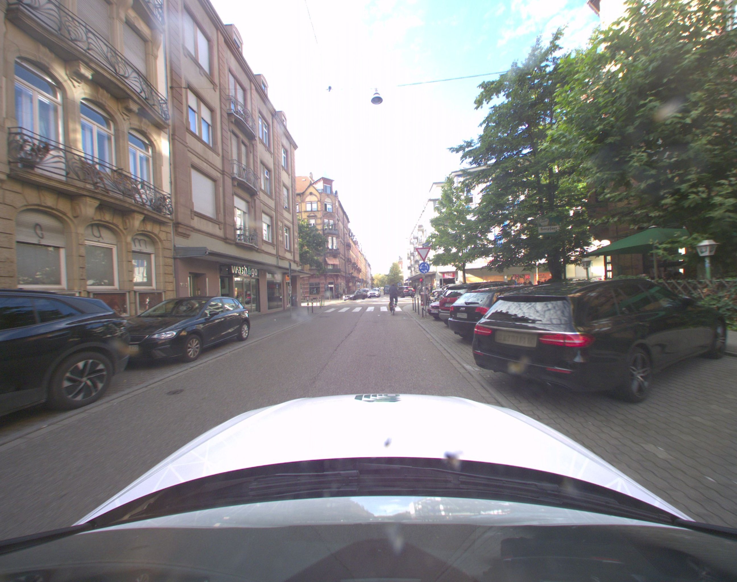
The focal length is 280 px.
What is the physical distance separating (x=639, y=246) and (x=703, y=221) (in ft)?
15.2

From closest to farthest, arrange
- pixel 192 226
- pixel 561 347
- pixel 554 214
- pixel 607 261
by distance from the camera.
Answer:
pixel 561 347
pixel 554 214
pixel 192 226
pixel 607 261

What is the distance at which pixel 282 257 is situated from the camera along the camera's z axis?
2203 centimetres

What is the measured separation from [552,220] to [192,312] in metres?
14.9

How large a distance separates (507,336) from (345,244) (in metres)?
58.8

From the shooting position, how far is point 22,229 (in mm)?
6482

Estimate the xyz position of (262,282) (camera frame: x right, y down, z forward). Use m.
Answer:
(-7.42, -0.49, 18.44)

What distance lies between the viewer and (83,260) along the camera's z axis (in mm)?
7557

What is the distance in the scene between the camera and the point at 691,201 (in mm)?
6852

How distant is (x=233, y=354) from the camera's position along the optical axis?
6858mm

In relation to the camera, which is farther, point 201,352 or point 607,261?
point 607,261

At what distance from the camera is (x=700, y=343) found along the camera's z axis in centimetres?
467

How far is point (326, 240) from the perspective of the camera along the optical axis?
144 feet

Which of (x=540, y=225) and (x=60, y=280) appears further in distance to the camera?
(x=540, y=225)

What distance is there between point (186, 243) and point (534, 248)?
15.2m

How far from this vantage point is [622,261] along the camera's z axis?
13565 millimetres

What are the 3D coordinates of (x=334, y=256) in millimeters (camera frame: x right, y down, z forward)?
(-7043, -5830, 49976)

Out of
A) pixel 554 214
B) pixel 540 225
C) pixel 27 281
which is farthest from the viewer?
pixel 540 225

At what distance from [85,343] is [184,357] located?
7.85 feet

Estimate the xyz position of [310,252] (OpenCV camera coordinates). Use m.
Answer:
(-8.95, -5.18, 39.18)

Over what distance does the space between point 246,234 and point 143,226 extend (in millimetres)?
7934

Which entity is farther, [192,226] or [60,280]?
[192,226]

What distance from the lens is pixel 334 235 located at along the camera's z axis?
49.0 m
